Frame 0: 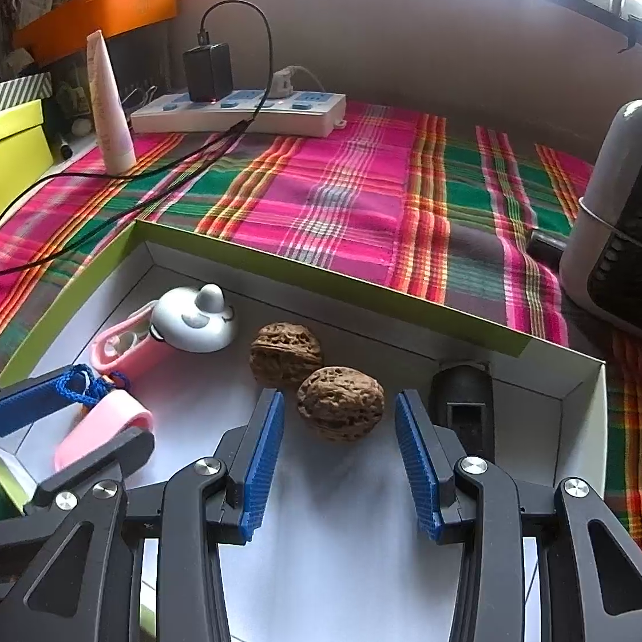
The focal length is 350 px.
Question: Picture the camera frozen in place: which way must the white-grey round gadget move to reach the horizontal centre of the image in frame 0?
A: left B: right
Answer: B

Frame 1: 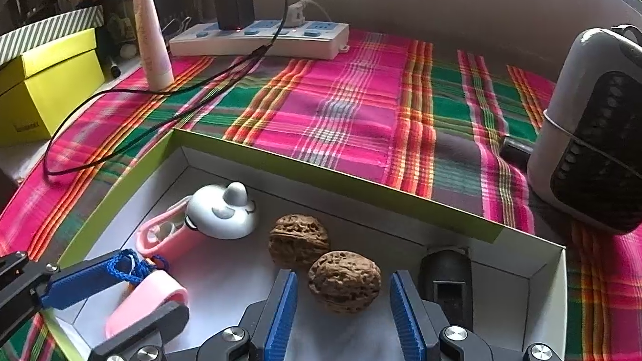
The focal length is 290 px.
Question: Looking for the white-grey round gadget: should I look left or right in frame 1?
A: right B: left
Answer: B

